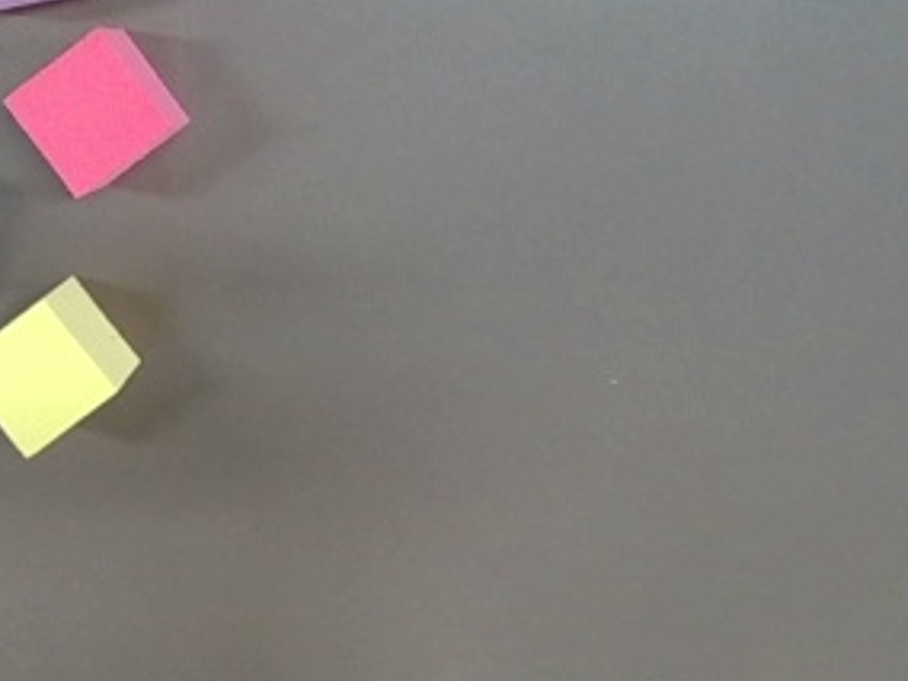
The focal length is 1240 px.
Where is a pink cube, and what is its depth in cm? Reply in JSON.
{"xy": [97, 110], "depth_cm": 59.8}
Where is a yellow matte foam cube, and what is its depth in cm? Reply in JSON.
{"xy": [55, 366], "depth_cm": 61.8}
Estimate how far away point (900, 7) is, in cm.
63.3
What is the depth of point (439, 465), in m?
0.685
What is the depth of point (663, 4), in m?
0.637
